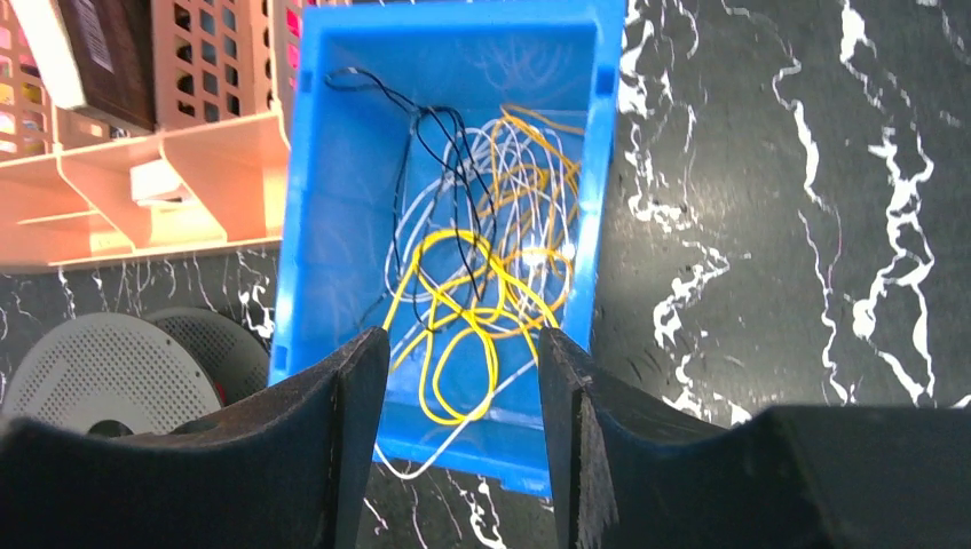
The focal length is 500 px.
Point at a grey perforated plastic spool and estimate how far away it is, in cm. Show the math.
Position in the image: (105, 371)
Endpoints: (110, 313), (110, 420)
Span in the image = 420 - 313 = 107 px
Actual span: about 7.1 cm
Distance from the camera = focal length * actual span / span in the image = 500 * 7.1 / 107 = 33.2 cm
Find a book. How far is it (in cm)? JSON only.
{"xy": [69, 52], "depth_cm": 19.8}
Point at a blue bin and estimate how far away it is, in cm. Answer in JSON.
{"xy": [470, 57], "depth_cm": 24.7}
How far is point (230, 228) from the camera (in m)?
0.337
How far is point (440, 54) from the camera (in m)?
0.246
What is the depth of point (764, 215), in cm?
29.0
